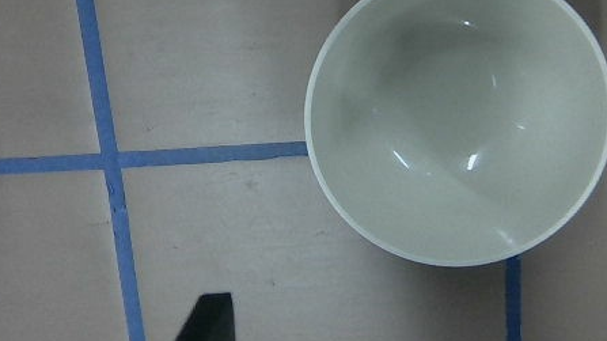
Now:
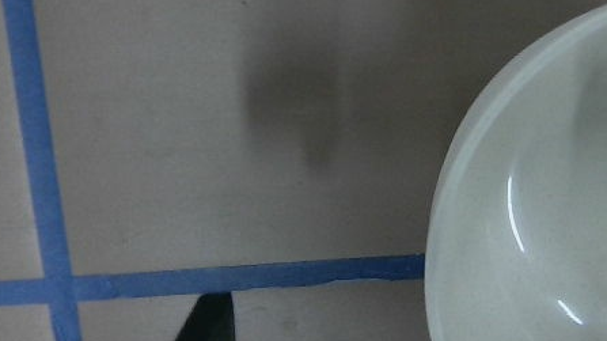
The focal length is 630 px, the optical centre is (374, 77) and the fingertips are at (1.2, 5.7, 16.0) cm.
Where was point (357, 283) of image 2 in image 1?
[293, 158]
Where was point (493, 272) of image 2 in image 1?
[358, 146]
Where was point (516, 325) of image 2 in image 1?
[374, 175]
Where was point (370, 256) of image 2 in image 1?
[300, 141]
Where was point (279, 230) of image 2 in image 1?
[242, 124]
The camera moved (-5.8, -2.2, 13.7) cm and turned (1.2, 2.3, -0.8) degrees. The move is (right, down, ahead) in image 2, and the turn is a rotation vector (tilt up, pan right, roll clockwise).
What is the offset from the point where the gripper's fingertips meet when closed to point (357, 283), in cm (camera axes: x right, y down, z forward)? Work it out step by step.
Match in image 1: (293, 158)
Lens distortion: small
Without the rotation = (293, 158) rotated by (-1.2, -2.3, 0.8) degrees = (266, 171)
Shift in y = 171 - 283 = -112 px
Pixels from centre = 171 - 77 = 94 px
Depth = (focal length × move down - pixels from centre × move ahead) / shift = (630 × (-2.2) - 94 × 13.7) / (-112) = (-1386 - 1287.8) / (-112) = -2673.8 / (-112) = 23.9 cm
Right of the camera = (x - centre x) × depth / focal length = (357 - 374) × 23.9 / 630 = -0.6 cm
Down from the camera = (y - centre y) × depth / focal length = (283 - 77) × 23.9 / 630 = 7.8 cm
Offset = (right, down, depth) - fingertips = (-0.6, 7.8, 23.9) - (1.2, 5.7, 16.0) = (-1.8, 2.1, 7.9) cm
Would closing now pinch that exact spot? no
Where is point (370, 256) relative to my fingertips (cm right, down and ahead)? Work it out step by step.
Match in image 1: (300, 141)
Lens distortion: small
Without the rotation = (300, 141) rotated by (-1.2, -2.3, 0.8) degrees = (273, 154)
Shift in y = 154 - 256 = -102 px
Pixels from centre = 154 - 77 = 77 px
Depth = (focal length × move down - pixels from centre × move ahead) / shift = (630 × (-2.2) - 77 × 13.7) / (-102) = (-1386 - 1054.9) / (-102) = -2440.9 / (-102) = 23.9 cm
Right of the camera = (x - centre x) × depth / focal length = (370 - 374) × 23.9 / 630 = -0.2 cm
Down from the camera = (y - centre y) × depth / focal length = (256 - 77) × 23.9 / 630 = 6.8 cm
Offset = (right, down, depth) - fingertips = (-0.2, 6.8, 23.9) - (1.2, 5.7, 16.0) = (-1.4, 1.1, 7.9) cm
Would closing now pinch that exact spot? no
